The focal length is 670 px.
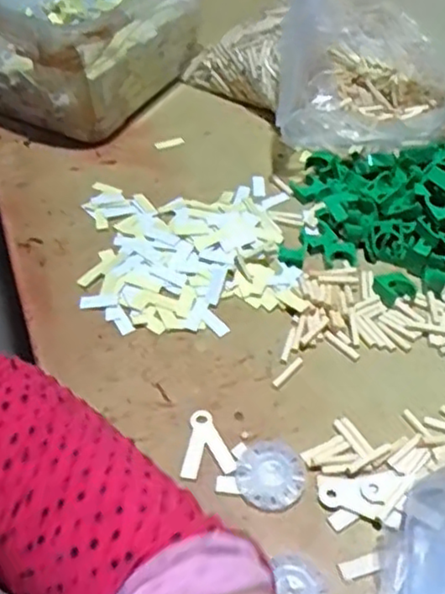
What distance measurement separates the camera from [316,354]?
1.496 ft

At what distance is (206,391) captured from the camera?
0.434 m

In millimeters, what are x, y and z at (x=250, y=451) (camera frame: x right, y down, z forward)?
(17, 90, 400)

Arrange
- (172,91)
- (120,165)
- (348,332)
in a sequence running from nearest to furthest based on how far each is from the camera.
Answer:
(348,332), (120,165), (172,91)

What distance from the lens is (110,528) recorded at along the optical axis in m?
0.251

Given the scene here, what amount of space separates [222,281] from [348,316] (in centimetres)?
9.4

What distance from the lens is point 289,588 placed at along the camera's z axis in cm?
35.2

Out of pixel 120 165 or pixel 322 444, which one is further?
pixel 120 165

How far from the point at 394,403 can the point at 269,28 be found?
0.396 metres

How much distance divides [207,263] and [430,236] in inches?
6.61

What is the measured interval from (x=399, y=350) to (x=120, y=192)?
0.871ft

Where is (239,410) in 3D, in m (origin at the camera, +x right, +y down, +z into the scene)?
(0.011, 0.070, 0.422)

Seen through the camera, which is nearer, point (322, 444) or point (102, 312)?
point (322, 444)

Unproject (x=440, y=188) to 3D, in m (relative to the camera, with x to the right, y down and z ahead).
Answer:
(0.163, -0.081, 0.490)

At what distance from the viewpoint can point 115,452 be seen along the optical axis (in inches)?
11.03

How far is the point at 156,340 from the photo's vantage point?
460 mm

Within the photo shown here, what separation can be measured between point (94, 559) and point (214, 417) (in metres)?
0.178

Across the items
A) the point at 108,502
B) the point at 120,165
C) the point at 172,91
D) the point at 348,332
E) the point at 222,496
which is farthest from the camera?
the point at 172,91

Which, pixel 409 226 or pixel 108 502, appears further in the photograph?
pixel 409 226

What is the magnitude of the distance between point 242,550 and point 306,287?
0.262 m

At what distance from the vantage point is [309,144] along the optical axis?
1.898 feet

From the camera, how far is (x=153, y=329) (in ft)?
1.528

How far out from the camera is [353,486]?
15.18 inches
